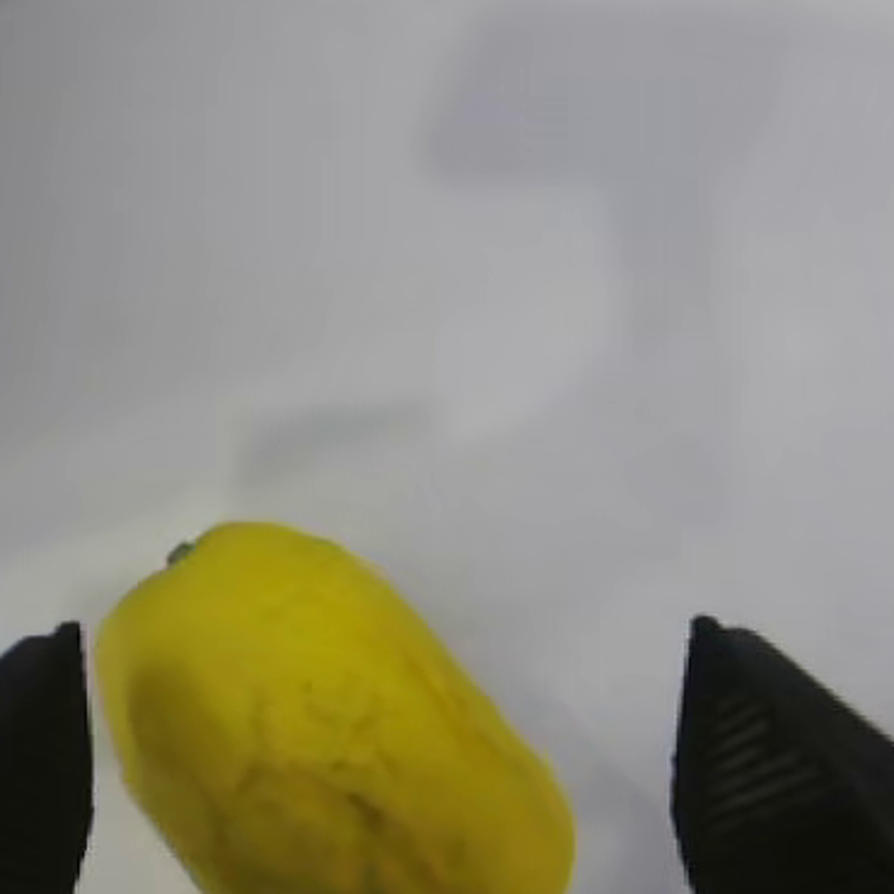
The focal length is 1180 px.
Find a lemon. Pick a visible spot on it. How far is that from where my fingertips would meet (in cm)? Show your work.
Where the fingertips would meet: at (383, 706), depth ≈ 12.1 cm
Lemon: at (353, 805), depth ≈ 13.7 cm
Forward = object depth - fingertip depth = 13.7 - 12.1 = 1.6 cm
Right of the fingertips ≈ -0.4 cm
Down from the fingertips ≈ 1.5 cm
Distance = √(forward² + right² + down²) = √(1.6² + (-0.4)² + 1.5²) = 2.2 cm
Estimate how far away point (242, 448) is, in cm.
18.5
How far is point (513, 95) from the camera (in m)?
0.212
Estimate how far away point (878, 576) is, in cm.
22.4
